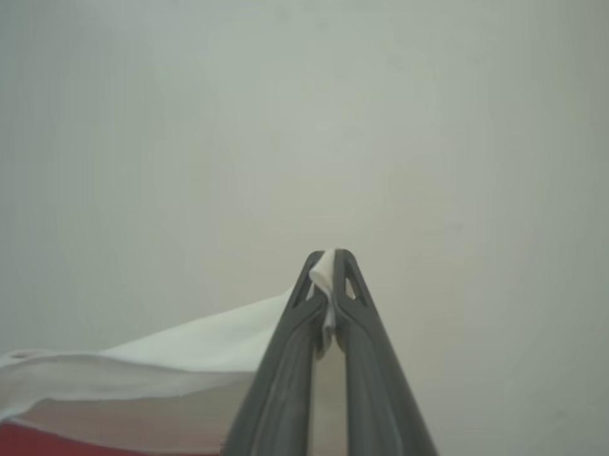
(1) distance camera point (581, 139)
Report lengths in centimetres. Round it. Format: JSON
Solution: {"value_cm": 35}
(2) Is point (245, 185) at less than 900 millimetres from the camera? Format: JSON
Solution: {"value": true}
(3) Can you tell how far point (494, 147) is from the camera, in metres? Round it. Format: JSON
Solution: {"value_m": 0.38}
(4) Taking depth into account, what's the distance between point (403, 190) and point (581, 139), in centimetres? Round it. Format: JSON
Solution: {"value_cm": 23}
